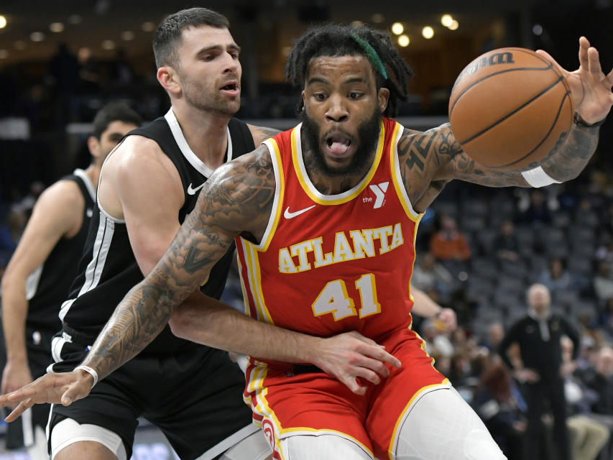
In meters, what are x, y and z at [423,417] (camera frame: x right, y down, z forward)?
(0.38, 0.61, 2.87)

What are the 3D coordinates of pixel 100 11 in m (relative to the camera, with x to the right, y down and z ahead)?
(-4.69, -4.96, 20.27)

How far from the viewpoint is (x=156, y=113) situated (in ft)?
55.0

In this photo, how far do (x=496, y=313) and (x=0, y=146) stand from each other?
893 cm

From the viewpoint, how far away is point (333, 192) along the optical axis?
10.1ft

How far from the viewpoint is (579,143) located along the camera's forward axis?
119 inches

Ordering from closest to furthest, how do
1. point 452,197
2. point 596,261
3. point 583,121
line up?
point 583,121, point 596,261, point 452,197

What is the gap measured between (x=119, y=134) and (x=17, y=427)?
1.73 metres

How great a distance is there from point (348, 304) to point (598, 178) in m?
16.0

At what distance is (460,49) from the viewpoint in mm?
24712

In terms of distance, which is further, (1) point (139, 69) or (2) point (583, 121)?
(1) point (139, 69)

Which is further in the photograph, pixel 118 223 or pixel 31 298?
pixel 31 298

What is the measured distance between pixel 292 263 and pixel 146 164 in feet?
2.38

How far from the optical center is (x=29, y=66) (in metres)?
22.8

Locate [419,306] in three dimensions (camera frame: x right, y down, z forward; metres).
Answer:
(0.72, 0.49, 5.66)

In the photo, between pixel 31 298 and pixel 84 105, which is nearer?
pixel 31 298

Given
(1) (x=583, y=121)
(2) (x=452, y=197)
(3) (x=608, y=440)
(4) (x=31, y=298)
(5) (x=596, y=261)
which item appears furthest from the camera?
(2) (x=452, y=197)

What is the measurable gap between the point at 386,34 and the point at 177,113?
2.94 ft

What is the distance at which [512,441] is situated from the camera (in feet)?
28.9

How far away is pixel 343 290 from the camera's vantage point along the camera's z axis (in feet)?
9.97

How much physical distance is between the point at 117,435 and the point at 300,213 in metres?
1.15

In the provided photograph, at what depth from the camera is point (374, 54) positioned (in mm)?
3102

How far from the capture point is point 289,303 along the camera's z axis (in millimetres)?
3110
